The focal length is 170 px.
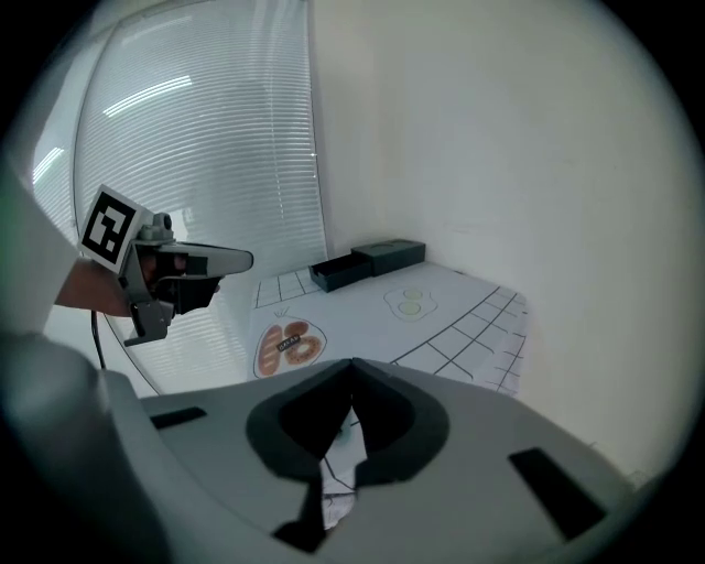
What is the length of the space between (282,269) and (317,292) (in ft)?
0.808

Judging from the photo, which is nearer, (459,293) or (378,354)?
(378,354)

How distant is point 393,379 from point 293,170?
632 mm

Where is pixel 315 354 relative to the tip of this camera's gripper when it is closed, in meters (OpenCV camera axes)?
(-0.054, 0.061, 0.136)

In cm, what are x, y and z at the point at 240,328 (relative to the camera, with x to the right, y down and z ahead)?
(-45.9, 19.4, 58.1)

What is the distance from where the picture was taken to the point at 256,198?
1.533 ft

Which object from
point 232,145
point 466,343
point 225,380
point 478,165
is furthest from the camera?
point 225,380

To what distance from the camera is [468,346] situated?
8.45 inches

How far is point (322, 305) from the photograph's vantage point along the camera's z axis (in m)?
0.368

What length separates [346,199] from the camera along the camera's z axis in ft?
1.932

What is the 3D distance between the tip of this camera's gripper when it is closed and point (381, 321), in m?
0.203

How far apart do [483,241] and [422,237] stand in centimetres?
20.8

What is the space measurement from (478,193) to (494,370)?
391 millimetres

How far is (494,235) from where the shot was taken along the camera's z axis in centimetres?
32.8

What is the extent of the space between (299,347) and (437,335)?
0.228 metres

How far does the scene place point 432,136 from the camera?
364mm

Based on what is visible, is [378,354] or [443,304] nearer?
[378,354]

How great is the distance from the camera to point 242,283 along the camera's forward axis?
53.5 cm

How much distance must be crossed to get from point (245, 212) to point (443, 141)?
634 millimetres

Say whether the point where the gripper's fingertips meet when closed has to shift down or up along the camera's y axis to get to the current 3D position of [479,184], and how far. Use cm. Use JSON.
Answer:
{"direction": "up", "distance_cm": 28.8}

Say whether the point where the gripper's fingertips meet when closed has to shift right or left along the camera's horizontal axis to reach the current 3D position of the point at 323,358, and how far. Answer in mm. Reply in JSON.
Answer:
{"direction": "left", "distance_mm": 40}

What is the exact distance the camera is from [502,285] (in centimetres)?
33.8

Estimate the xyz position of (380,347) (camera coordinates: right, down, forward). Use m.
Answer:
(0.040, 0.103, 0.244)

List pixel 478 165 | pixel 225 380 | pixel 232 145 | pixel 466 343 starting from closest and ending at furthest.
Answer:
pixel 466 343 < pixel 478 165 < pixel 232 145 < pixel 225 380

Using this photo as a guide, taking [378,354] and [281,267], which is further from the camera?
[281,267]

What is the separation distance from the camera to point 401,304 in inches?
13.40

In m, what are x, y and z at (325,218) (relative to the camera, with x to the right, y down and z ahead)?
(-0.107, -0.228, 0.584)
